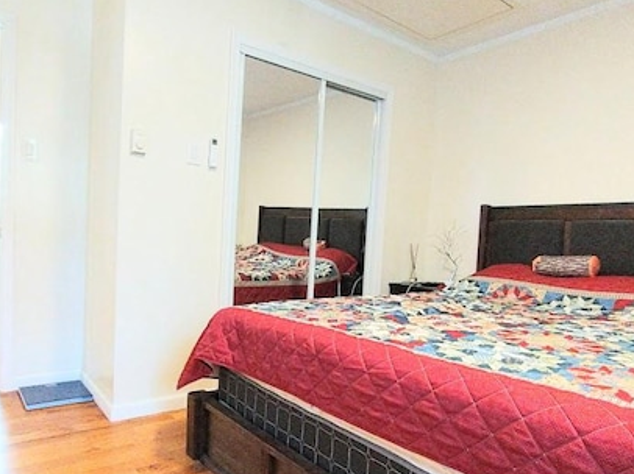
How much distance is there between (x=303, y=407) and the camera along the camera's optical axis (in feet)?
4.69

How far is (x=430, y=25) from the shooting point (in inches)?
126

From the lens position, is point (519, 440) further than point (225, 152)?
No

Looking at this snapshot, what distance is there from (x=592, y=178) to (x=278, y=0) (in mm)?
2195

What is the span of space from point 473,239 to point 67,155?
2.80 metres

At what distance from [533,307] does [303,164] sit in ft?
5.57

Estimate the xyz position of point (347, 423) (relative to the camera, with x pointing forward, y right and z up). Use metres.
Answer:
(1.24, 0.09, -0.53)

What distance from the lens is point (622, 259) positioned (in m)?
2.54

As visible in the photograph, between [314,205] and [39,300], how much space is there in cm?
180

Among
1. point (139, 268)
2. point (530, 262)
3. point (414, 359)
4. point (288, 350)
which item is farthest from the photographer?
point (530, 262)

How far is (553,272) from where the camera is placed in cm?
252

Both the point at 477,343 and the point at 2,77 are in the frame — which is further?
the point at 2,77

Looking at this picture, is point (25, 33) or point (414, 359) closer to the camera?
point (414, 359)

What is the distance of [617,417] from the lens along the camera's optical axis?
80 cm

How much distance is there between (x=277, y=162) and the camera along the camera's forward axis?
304 cm

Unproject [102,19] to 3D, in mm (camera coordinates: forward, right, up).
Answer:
(2675, -1214, 1225)

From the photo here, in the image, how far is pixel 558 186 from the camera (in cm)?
295

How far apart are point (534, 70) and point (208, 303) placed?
2.65 m

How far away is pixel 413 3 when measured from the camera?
2925 mm

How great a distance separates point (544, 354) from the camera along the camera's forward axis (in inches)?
48.0

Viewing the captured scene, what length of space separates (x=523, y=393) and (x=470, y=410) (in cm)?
12

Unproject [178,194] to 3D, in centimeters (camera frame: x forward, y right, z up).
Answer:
(245, -74, 22)

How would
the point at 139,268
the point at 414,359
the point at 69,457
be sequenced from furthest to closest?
the point at 139,268 → the point at 69,457 → the point at 414,359
